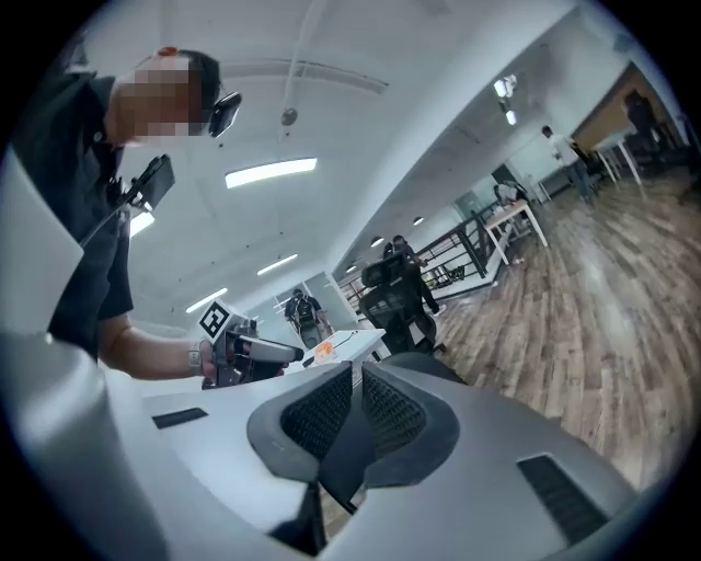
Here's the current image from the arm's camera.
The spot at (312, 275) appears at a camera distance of 5.60 meters.
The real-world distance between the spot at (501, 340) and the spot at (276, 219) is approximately 4.58 meters.
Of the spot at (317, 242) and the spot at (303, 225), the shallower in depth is the spot at (303, 225).
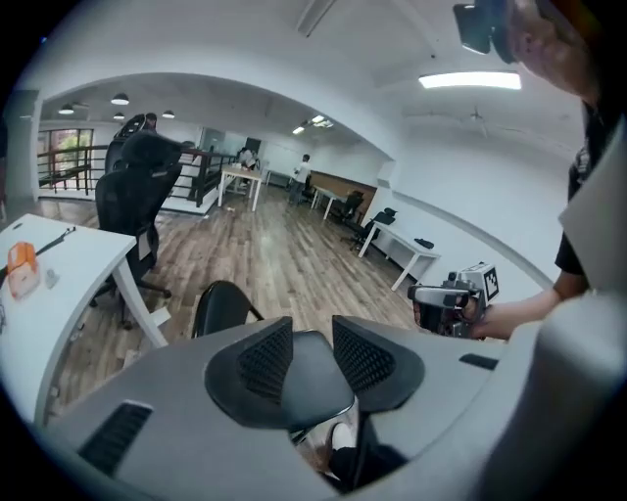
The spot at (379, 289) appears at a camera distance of 1.97 meters.
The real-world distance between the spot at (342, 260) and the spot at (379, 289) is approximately 0.72 meters.
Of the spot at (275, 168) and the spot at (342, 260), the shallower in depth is the spot at (342, 260).
